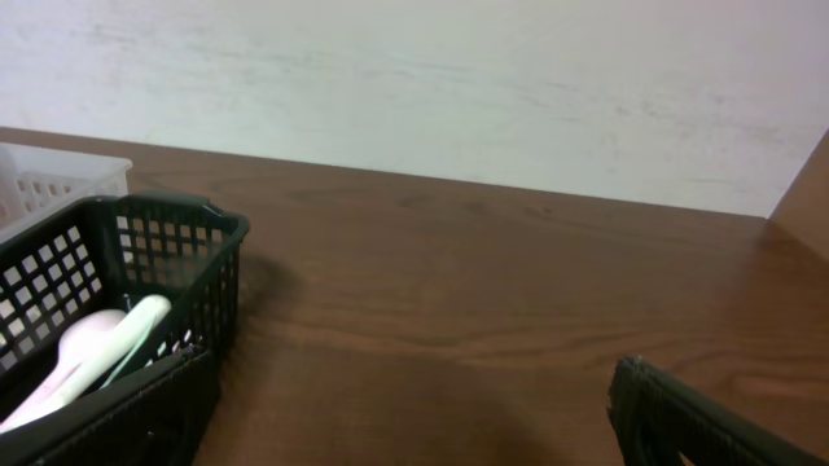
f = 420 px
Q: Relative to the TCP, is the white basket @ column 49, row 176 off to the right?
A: no
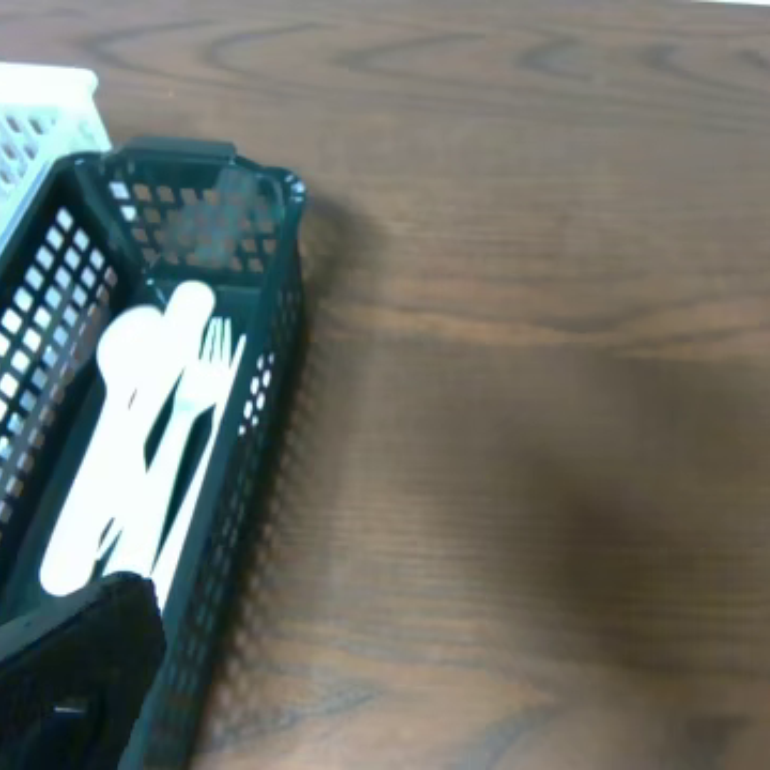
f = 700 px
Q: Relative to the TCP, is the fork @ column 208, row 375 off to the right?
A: no
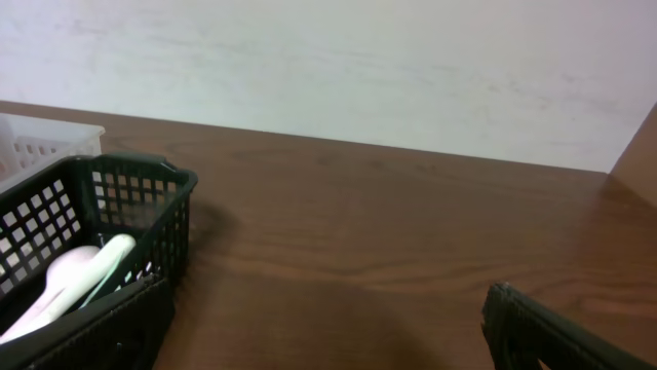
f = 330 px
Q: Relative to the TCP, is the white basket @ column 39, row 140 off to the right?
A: no
